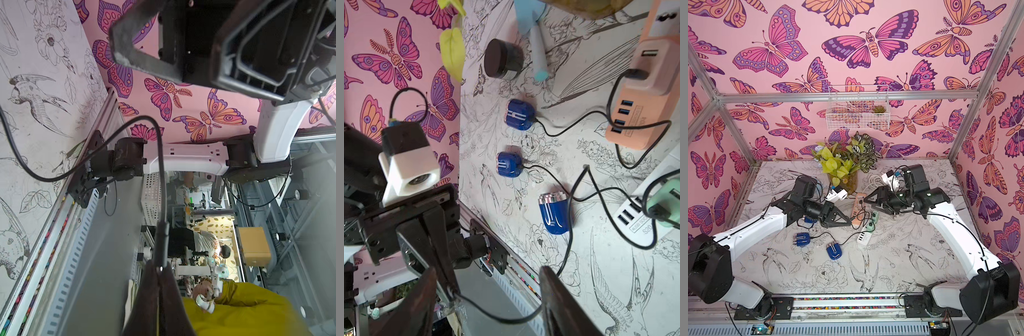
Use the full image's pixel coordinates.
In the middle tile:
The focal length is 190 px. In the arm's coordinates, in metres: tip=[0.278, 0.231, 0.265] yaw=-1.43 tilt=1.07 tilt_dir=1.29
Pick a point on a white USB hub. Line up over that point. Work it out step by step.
White USB hub: pixel (633, 214)
Where the gripper would land: (675, 205)
Offset right in the image ≈ -0.029 m
Offset up in the image ≈ -0.014 m
Image right, in the arm's axes = (cos(yaw), sin(yaw)) = (cos(-1.43), sin(-1.43)) = (0.140, -0.990)
Image up, in the arm's axes = (-sin(yaw), cos(yaw)) = (0.990, 0.140)
Move = offset right × image right + offset up × image up = -0.029 × (0.140, -0.990) + (-0.014) × (0.990, 0.140) = (-0.018, 0.027) m
New position = tip + move = (0.278, 0.231) + (-0.018, 0.027) = (0.260, 0.258) m
Length of the move = √((-0.018)² + 0.027²) = 0.032 m
Lined up before moving (within 0.02 m)? 0.032 ≥ 0.02, so no
